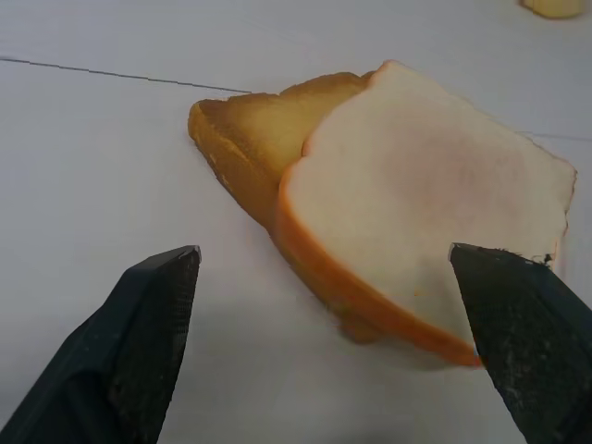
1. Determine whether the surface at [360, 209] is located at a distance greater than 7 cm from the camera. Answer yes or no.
Yes
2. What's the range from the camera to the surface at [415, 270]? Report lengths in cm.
11.7 cm
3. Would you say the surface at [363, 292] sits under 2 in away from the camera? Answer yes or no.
No
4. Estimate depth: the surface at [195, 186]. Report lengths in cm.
15.0 cm
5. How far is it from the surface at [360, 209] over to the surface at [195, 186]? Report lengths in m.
0.069 m
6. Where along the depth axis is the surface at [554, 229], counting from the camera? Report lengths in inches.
5.7 in
